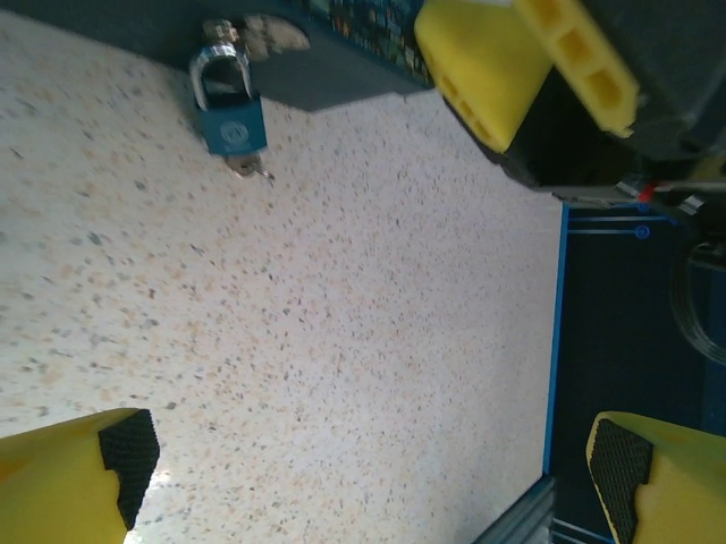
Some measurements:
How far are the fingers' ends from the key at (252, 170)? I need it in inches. 5.8 in
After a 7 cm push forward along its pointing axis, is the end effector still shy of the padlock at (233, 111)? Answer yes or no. yes
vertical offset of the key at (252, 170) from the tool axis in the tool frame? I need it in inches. 0.8 in up
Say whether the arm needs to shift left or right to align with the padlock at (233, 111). left
